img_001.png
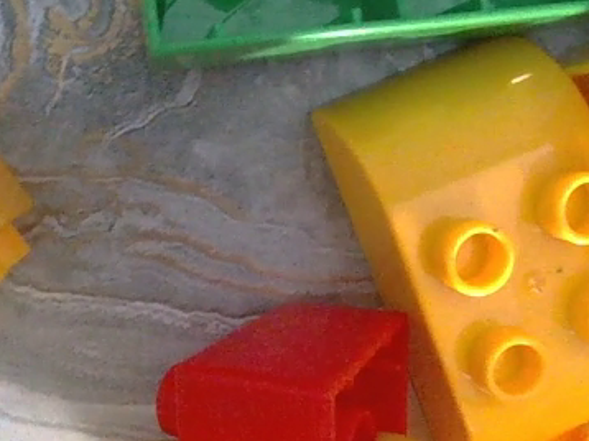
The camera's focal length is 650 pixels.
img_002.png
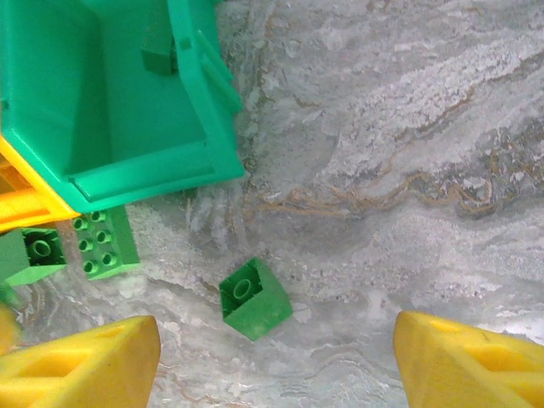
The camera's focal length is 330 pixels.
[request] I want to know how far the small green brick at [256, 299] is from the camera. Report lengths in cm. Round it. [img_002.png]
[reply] roughly 19 centimeters
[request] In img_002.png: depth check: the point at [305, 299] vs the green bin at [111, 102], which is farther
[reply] the green bin at [111, 102]
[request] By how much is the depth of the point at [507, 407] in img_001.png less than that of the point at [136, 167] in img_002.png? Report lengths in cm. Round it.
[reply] 11 centimeters
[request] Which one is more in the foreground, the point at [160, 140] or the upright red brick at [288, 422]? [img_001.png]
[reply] the upright red brick at [288, 422]
